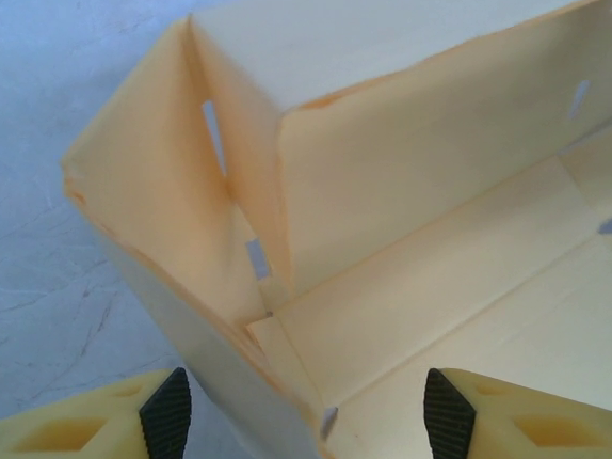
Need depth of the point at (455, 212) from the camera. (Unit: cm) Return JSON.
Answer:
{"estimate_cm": 17.7}
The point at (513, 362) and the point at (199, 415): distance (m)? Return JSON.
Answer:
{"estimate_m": 0.117}
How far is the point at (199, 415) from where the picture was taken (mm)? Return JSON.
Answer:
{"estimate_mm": 133}
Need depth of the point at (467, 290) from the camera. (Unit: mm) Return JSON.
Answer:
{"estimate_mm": 165}
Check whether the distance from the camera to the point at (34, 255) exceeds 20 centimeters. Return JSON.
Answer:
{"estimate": false}
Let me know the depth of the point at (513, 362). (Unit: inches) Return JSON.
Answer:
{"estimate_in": 6.3}
